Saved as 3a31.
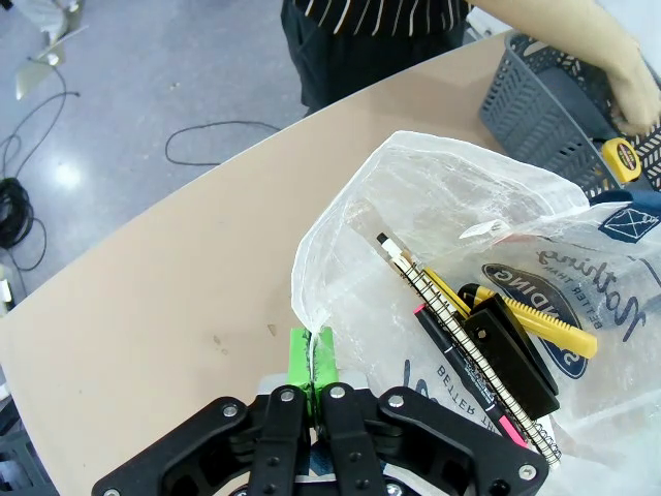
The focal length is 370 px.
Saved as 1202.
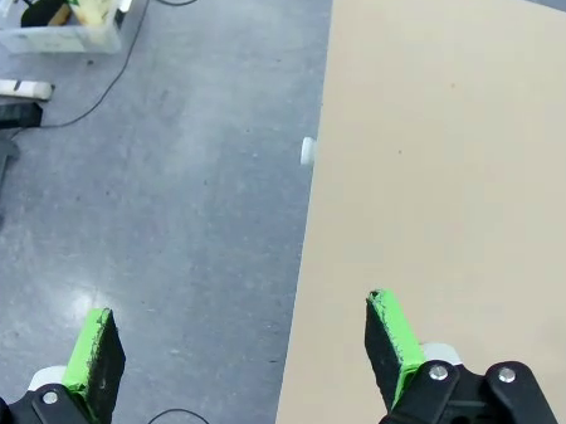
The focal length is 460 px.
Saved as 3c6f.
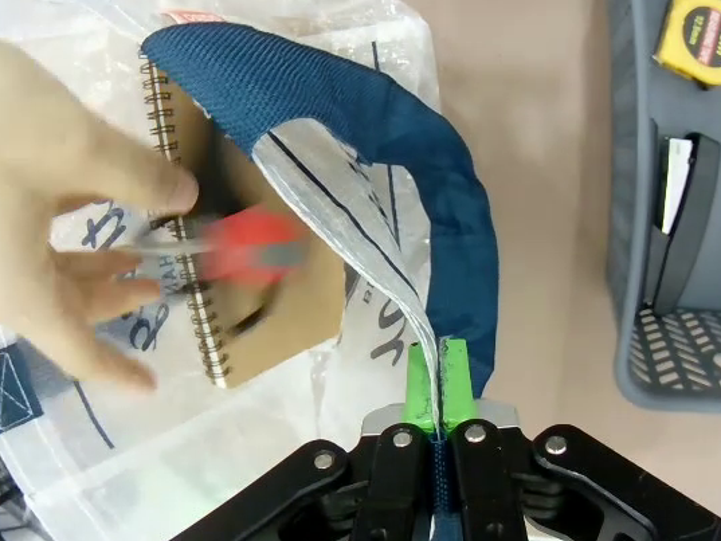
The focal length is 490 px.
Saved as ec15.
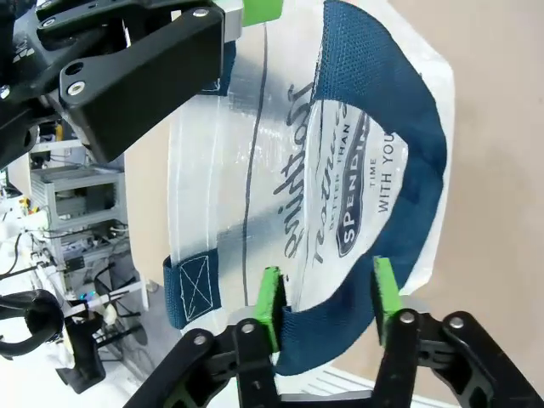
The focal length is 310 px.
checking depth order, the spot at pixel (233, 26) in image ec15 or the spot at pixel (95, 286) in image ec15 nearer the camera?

the spot at pixel (233, 26) in image ec15

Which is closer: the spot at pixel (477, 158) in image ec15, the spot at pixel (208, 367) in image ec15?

the spot at pixel (208, 367) in image ec15

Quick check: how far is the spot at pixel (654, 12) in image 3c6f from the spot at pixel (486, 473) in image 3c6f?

approximately 34.2 centimeters

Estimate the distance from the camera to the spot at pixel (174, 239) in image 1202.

approximately 133.7 centimeters

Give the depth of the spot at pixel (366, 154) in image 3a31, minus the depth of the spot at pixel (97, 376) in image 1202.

30.5 centimeters

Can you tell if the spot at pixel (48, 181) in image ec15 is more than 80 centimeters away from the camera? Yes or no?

yes

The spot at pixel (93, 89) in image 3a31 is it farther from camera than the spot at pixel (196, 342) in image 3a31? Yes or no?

yes

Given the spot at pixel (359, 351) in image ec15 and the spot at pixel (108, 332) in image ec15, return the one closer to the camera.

the spot at pixel (359, 351) in image ec15

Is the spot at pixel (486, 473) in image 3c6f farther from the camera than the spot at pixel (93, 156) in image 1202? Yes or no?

no

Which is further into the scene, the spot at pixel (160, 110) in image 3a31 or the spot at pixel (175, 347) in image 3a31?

the spot at pixel (160, 110) in image 3a31

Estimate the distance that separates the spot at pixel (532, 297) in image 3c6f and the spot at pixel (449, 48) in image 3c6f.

approximately 18.9 centimeters

